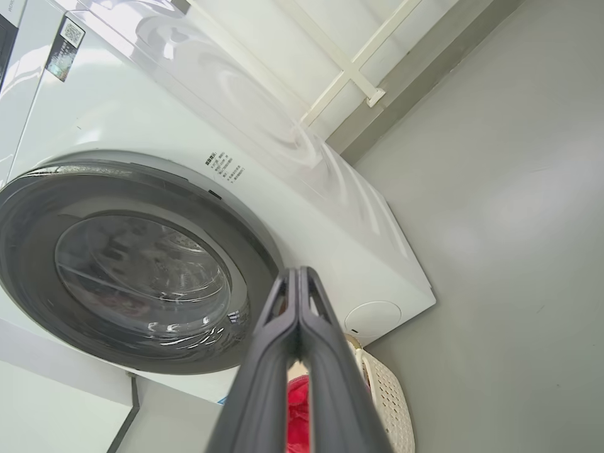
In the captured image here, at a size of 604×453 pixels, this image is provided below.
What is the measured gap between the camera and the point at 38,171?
0.335 m

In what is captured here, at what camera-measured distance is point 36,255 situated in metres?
0.407

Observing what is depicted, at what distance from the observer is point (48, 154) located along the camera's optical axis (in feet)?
1.144

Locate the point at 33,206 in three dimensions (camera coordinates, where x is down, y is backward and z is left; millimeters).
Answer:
(-25, -360, 335)

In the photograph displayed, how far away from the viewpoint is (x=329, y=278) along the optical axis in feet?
1.620

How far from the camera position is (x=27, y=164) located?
0.350m

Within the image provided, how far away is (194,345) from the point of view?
0.570 m

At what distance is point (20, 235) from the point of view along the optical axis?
378mm

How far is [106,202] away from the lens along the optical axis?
367 millimetres

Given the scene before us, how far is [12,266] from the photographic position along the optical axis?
39.5 cm

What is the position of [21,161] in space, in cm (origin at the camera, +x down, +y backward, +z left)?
(-7.9, -34.8, 34.1)

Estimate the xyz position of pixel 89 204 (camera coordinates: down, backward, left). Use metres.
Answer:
(-0.028, -0.370, 0.267)
